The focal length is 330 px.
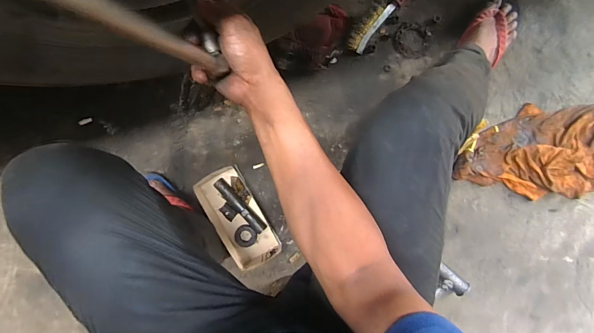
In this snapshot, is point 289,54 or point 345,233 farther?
point 289,54

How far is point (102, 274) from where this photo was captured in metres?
0.352

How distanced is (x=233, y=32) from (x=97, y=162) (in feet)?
0.692

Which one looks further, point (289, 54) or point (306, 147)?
point (289, 54)

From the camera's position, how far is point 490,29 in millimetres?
708

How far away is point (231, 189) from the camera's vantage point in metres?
0.763

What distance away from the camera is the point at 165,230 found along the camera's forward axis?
0.413 m

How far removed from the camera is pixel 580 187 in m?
0.744

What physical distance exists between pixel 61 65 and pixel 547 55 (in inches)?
38.38

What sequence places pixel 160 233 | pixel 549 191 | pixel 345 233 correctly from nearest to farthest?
pixel 345 233
pixel 160 233
pixel 549 191

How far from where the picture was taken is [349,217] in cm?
36.3

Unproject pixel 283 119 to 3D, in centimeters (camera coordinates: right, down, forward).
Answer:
(-1.5, -5.1, 36.4)

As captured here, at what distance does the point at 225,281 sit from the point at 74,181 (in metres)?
0.233

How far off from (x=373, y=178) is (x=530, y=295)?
667mm

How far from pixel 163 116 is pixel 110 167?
1.335 ft

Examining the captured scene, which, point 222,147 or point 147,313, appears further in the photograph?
point 222,147

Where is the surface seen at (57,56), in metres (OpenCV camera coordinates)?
(-0.382, -0.176, 0.529)

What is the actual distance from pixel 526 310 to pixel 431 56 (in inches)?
25.03

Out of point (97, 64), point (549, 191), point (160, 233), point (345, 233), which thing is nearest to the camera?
point (345, 233)

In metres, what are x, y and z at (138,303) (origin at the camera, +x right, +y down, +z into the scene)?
(-0.177, 0.154, 0.372)

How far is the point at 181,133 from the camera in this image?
2.503ft

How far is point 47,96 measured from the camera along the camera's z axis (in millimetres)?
721

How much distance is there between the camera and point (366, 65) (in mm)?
773
